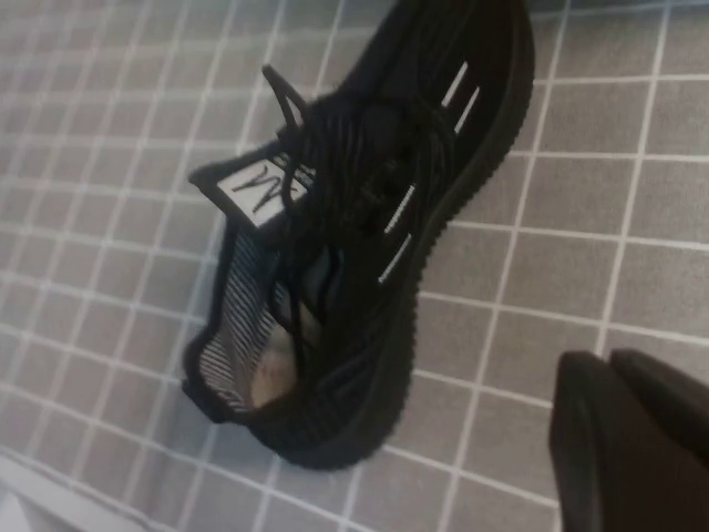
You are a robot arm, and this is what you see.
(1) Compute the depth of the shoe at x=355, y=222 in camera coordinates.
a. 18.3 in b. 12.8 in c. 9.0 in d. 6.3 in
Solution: b
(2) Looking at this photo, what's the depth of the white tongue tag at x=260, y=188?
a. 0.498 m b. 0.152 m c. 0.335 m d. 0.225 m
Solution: c
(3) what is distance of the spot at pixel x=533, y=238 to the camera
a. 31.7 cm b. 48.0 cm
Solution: a
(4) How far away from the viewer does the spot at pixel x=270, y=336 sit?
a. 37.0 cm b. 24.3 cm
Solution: a
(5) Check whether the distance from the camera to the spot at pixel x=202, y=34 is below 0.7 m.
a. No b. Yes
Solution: b
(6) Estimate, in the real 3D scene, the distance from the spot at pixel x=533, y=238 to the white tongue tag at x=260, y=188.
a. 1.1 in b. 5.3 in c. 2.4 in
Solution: b
